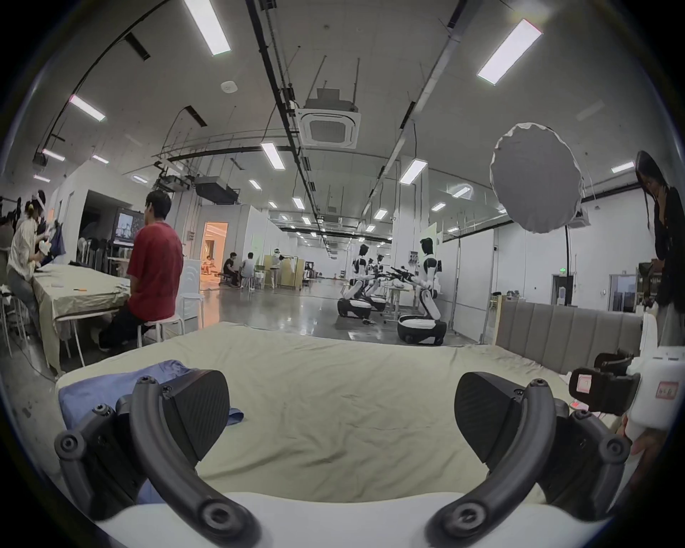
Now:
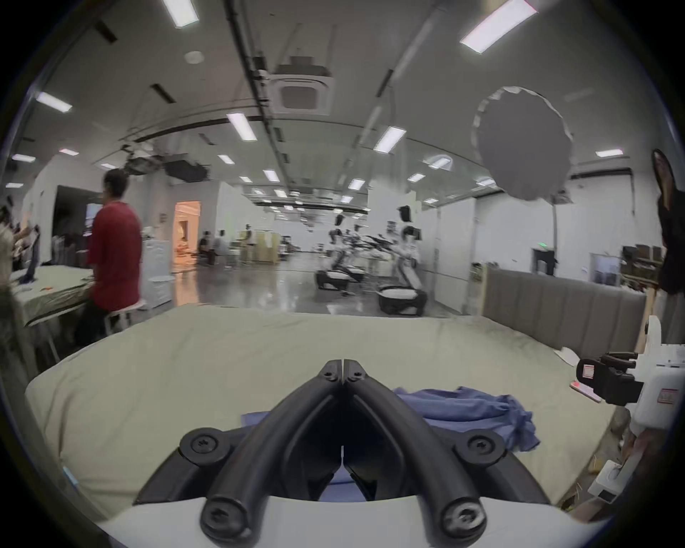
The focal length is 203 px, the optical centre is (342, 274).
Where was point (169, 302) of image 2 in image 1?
[195, 318]
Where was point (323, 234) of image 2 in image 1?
[347, 262]
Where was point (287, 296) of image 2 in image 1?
[308, 321]
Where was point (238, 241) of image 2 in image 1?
[262, 264]
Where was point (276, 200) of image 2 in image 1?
[301, 226]
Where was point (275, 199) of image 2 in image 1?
[301, 225]
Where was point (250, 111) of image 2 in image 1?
[280, 141]
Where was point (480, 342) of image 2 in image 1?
[489, 369]
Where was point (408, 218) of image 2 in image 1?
[429, 251]
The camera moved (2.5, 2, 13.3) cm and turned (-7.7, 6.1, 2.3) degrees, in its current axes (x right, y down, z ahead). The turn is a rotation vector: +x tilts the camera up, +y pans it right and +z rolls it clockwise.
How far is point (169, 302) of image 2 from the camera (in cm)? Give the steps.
Same point in image 1: (195, 318)
Lens distortion: too large to triangulate
Depth by eye: about 222.8 cm
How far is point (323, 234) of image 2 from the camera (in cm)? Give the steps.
Same point in image 1: (347, 262)
Lens distortion: small
Corrected for the turn = (347, 262) rotated by (7.7, -6.1, -2.3) degrees = (324, 234)
Shift in x = 324 - 323 = 1 px, too small to triangulate
Depth by eye: about 791.9 cm
